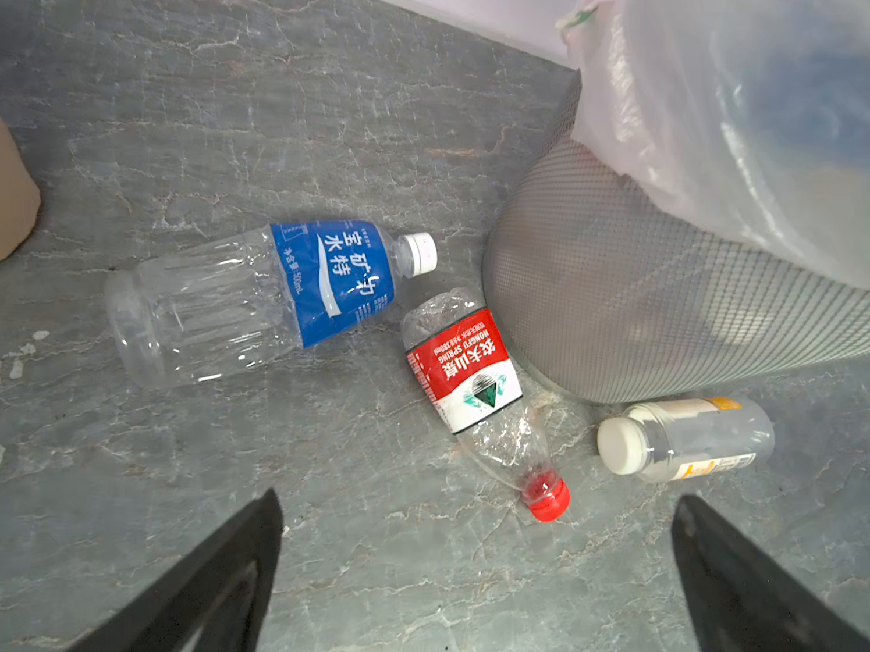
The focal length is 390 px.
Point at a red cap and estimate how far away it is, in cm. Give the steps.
Pixel: (554, 502)
Edges: (537, 518), (568, 490)
Span in pixels = sqrt((568 - 537)**2 + (518 - 490)**2) = 42 px
Real span ~ 3.0 cm
Distance = focal length * real span / span in pixels = 390 * 3.0 / 42 = 27.9 cm
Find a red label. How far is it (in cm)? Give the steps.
Pixel: (465, 347)
Edges: (418, 378), (498, 331)
Span in pixels = sqrt((498 - 418)**2 + (378 - 331)**2) = 93 px
Real span ~ 6.6 cm
Distance = focal length * real span / span in pixels = 390 * 6.6 / 93 = 27.7 cm
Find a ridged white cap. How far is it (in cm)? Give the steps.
Pixel: (620, 432)
Edges: (598, 446), (646, 444)
Span in pixels = sqrt((646 - 598)**2 + (446 - 444)**2) = 48 px
Real span ~ 3.7 cm
Distance = focal length * real span / span in pixels = 390 * 3.7 / 48 = 30.1 cm
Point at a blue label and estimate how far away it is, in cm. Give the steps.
Pixel: (333, 253)
Edges: (323, 222), (352, 326)
Span in pixels = sqrt((352 - 323)**2 + (326 - 222)**2) = 108 px
Real span ~ 7.2 cm
Distance = focal length * real span / span in pixels = 390 * 7.2 / 108 = 26.0 cm
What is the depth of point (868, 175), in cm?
10.3
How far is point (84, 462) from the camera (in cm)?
23.1
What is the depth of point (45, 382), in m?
0.238
